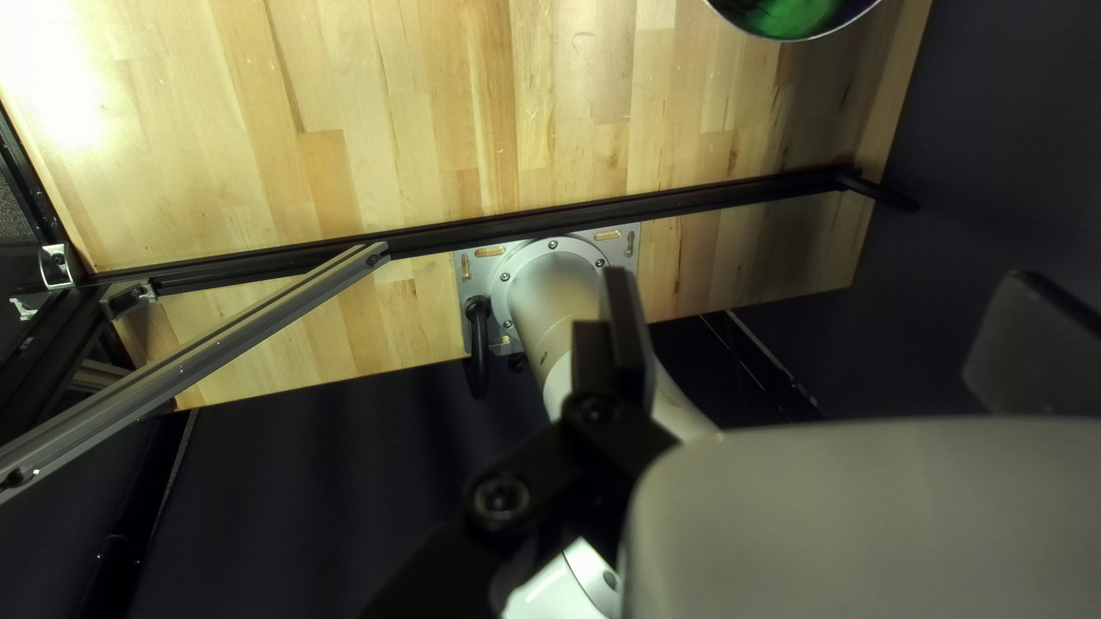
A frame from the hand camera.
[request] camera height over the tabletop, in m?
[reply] ~0.511 m
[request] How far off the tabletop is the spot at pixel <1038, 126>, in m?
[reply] ~0.128 m
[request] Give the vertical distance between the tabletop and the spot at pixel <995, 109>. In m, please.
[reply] ~0.086 m
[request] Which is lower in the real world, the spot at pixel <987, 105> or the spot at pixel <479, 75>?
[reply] the spot at pixel <479, 75>
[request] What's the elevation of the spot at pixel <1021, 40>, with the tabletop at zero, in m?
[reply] ~0.086 m
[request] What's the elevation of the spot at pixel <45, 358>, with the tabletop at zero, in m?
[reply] ~0.115 m
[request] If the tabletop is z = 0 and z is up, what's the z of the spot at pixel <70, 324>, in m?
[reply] ~0.076 m
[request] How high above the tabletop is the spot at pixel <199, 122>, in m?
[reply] ~0.000 m
